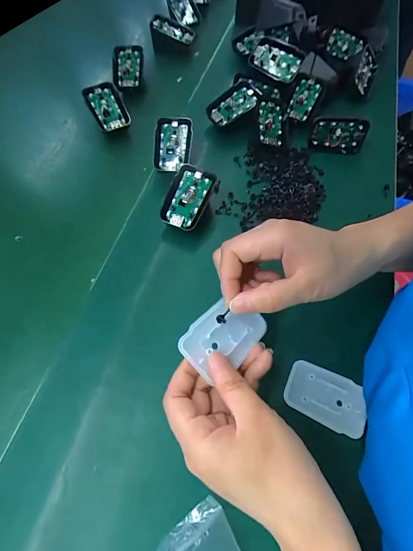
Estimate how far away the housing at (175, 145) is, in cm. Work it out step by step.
Edge pixels: (172, 118), (172, 172)
Physical size ≈ 6.4 cm
Size in the image = 172 − 118 = 54 px
Focal length ≈ 310 px
Depth = focal length × physical size ÷ size in the image = 310 × 6.4 ÷ 54 = 36.7 cm
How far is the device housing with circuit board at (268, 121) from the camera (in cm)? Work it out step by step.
Edge pixels: (270, 101), (270, 146)
Physical size ≈ 5.8 cm
Size in the image = 146 − 101 = 45 px
Depth = focal length × physical size ÷ size in the image = 310 × 5.8 ÷ 45 = 40.0 cm
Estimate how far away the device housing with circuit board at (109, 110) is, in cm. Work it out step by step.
Edge pixels: (96, 84), (118, 130)
Physical size ≈ 6.7 cm
Size in the image = √((118 − 96)² + (130 − 84)²) = 51 px
Depth = focal length × physical size ÷ size in the image = 310 × 6.7 ÷ 51 = 40.7 cm
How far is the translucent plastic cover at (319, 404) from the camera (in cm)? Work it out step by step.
Edge pixels: (286, 383), (366, 417)
Physical size ≈ 7.6 cm
Size in the image = √((366 − 286)² + (417 − 383)²) = 87 px
Depth = focal length × physical size ÷ size in the image = 310 × 7.6 ÷ 87 = 27.1 cm
